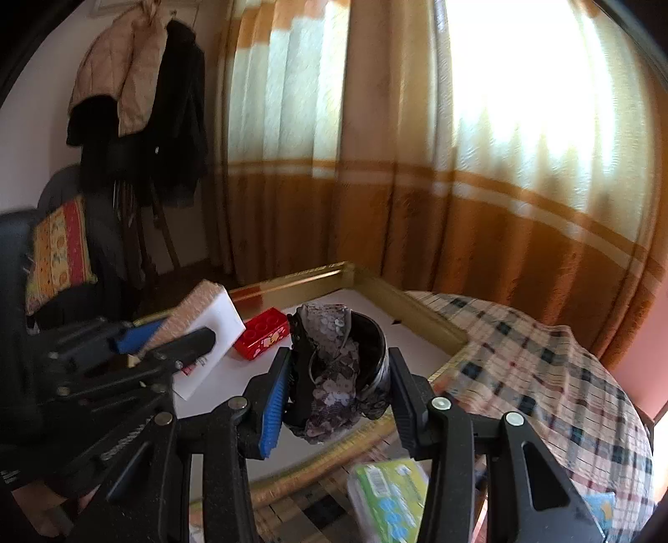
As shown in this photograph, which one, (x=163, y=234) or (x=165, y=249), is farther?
(x=165, y=249)

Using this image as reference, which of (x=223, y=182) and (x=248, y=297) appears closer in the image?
(x=248, y=297)

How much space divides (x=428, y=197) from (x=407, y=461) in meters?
0.628

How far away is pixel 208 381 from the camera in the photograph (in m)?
0.207

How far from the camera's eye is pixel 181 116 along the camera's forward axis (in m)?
0.736

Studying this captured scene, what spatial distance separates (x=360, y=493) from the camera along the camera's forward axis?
0.390ft

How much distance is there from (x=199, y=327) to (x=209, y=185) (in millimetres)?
1534

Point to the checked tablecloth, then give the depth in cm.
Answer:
[543,376], 23.0 cm

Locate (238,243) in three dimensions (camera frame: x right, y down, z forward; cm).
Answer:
(-55.5, -24.9, 135.3)

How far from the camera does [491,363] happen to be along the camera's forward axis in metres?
0.259

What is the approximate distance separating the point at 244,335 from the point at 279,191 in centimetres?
86.5

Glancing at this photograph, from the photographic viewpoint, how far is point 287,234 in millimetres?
1037

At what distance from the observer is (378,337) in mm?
102

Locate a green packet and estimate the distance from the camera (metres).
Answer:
(390, 497), 0.114 metres

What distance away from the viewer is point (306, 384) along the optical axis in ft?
0.313

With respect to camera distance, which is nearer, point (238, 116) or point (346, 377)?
point (346, 377)

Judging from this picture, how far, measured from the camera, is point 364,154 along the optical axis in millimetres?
610

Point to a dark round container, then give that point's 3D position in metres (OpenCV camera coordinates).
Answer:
(372,355), at (0.014, 0.027, 0.099)

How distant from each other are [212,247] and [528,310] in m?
1.745

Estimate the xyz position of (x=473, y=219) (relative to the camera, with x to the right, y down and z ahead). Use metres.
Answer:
(0.336, -0.169, 0.555)

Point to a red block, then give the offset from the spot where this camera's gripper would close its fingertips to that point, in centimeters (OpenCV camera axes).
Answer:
(263,338), offset (-7.2, 1.3, 10.9)

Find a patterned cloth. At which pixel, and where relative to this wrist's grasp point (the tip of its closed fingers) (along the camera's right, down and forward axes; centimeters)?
(334, 376), offset (-0.2, -0.2, -3.4)
